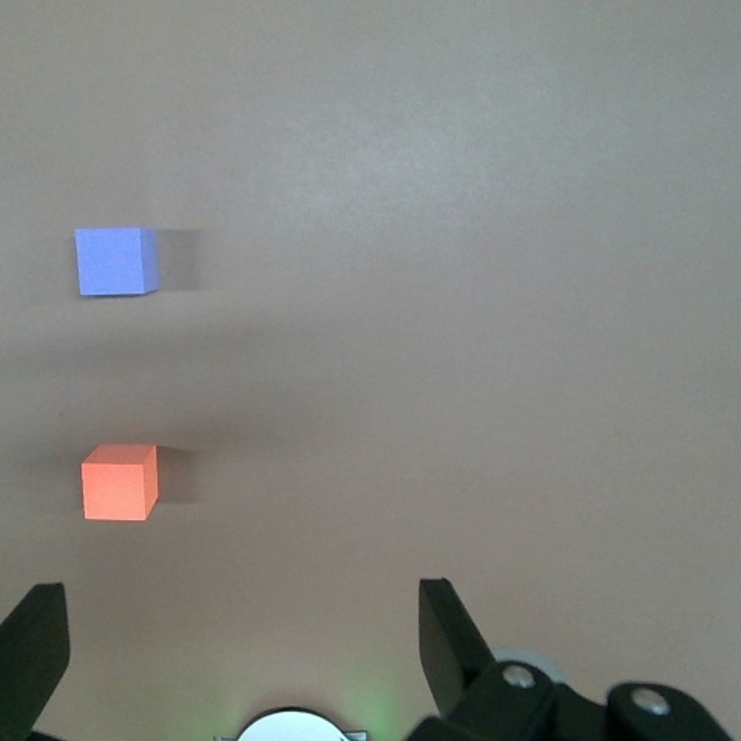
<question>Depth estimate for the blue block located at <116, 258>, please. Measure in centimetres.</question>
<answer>Around 54.0 cm.</answer>
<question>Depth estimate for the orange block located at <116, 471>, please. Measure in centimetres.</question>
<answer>Around 59.5 cm.</answer>
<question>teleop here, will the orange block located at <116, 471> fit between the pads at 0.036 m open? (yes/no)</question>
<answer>No.</answer>
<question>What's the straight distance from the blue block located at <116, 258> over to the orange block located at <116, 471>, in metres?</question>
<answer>Around 0.210 m.</answer>
